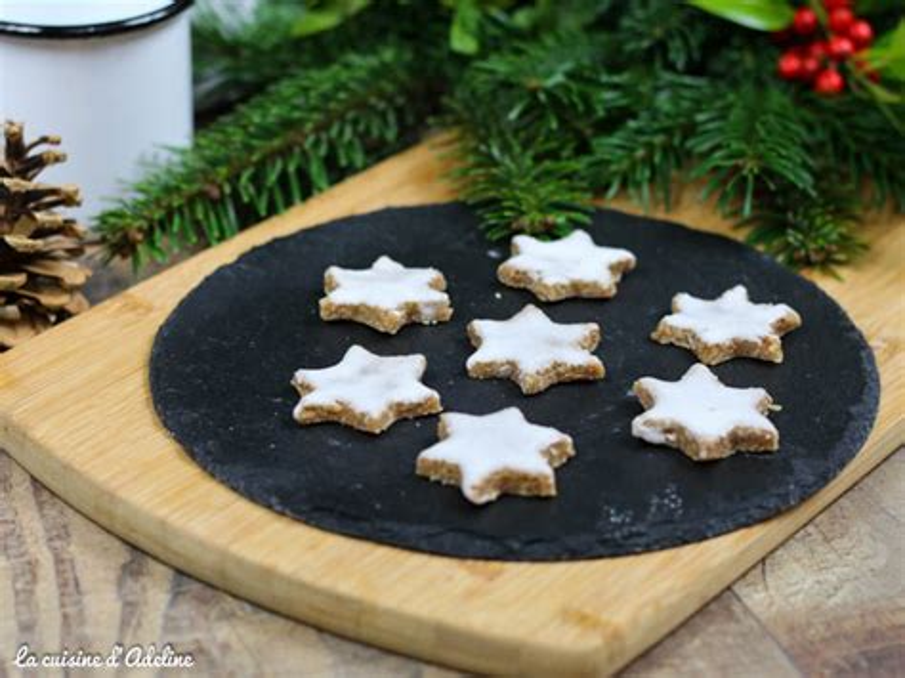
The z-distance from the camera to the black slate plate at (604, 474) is 754 millimetres.
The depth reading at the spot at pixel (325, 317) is 835 millimetres.
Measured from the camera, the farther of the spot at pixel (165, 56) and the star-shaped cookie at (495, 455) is the spot at pixel (165, 56).
